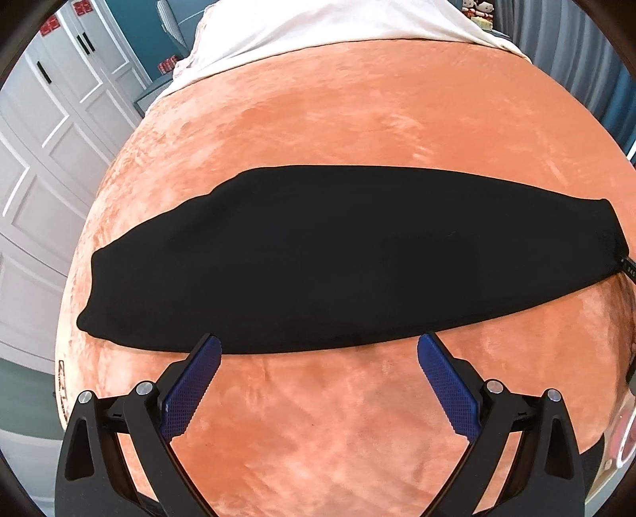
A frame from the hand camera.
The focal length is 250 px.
Operator: The orange bed located at [338, 438] is how far from the camera?
Robot: roughly 7.3 inches
Operator: Give the depth of the pants located at [338, 259] relative to the camera.
Robot: roughly 9.4 inches
Operator: Is the distance from the camera to the spot at pixel [284, 161] greater than the distance to the spot at pixel [248, 85]? Yes or no?
Robot: no
